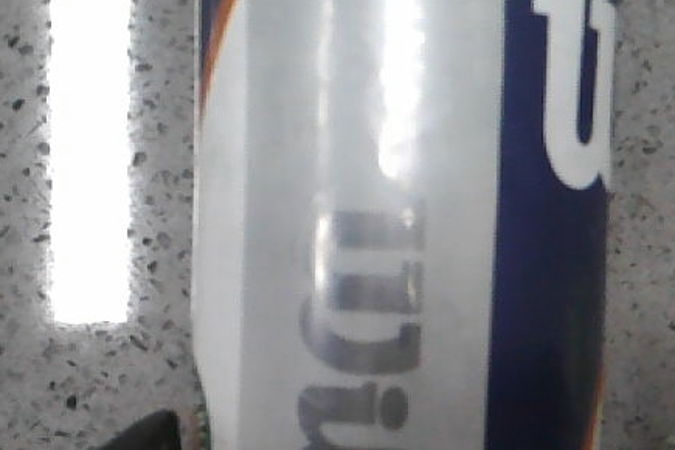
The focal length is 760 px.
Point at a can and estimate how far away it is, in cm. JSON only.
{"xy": [408, 48], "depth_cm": 8.4}
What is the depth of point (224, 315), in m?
0.09
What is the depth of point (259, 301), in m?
0.09
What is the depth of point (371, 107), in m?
0.09
